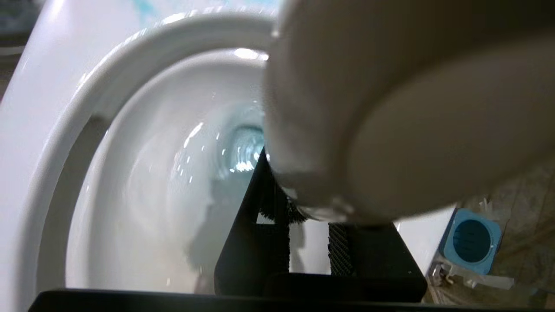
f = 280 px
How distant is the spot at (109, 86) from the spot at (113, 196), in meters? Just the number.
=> 0.122
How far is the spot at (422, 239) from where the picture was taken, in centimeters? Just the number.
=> 25.0
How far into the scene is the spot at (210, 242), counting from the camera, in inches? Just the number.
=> 14.5
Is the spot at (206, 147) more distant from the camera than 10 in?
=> yes
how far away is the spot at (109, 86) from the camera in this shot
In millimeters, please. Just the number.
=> 237
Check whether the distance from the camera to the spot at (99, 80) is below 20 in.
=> yes
